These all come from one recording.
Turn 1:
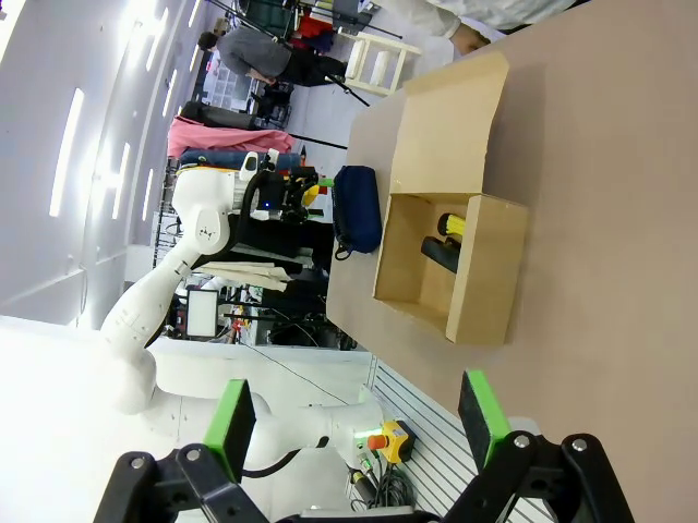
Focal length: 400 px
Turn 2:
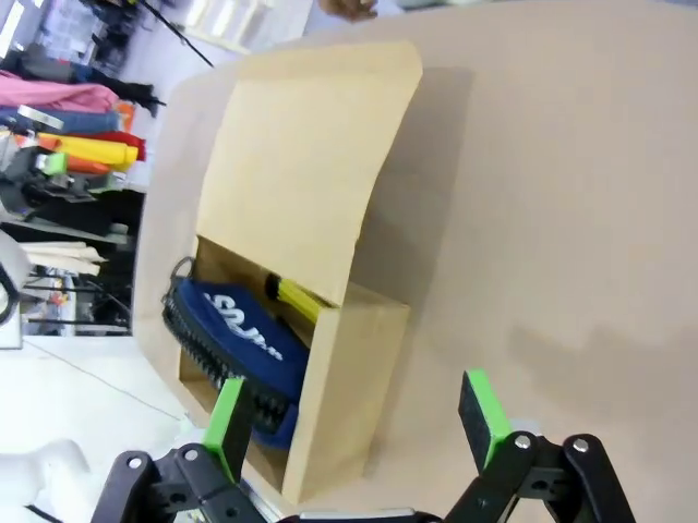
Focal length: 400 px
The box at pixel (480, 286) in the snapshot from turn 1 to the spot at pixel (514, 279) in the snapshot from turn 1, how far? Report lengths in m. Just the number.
0.057
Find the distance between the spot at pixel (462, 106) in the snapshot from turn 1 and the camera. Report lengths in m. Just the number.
0.494
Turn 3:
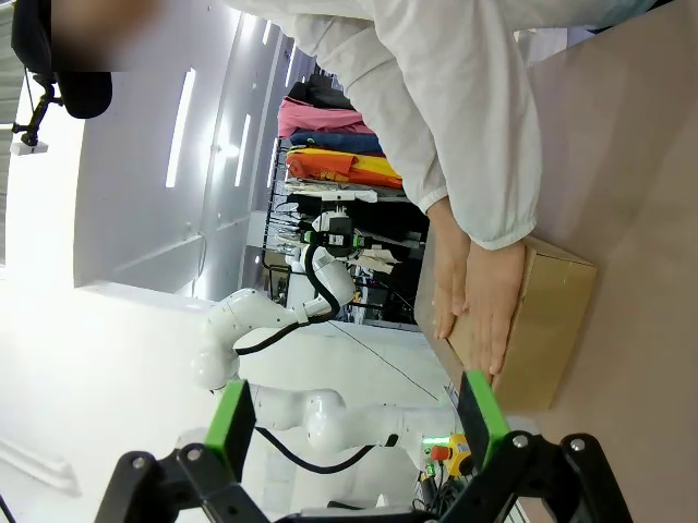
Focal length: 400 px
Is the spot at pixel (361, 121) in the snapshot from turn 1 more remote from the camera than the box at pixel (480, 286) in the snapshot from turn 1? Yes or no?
Yes.
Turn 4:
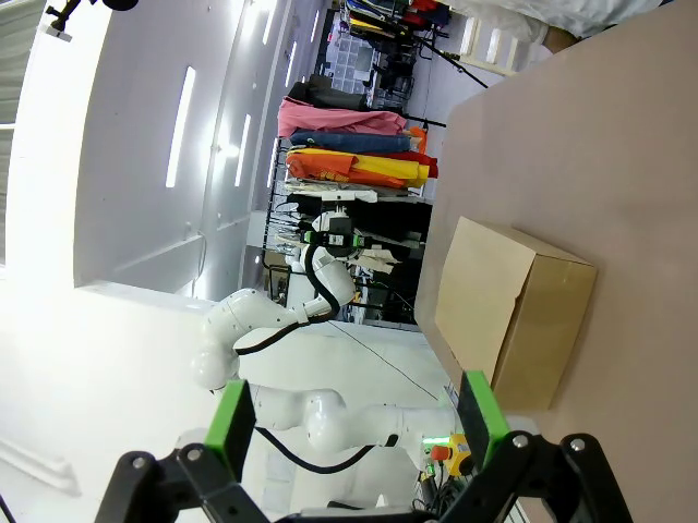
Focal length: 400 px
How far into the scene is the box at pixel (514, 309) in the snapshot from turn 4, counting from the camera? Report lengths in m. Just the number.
0.384
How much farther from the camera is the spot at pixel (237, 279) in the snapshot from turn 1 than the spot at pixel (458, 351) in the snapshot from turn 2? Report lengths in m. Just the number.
1.723
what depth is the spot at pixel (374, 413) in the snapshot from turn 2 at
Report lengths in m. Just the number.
0.333
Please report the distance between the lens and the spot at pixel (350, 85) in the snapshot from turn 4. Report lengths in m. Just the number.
6.298
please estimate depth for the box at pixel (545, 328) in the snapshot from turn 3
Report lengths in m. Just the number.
0.383
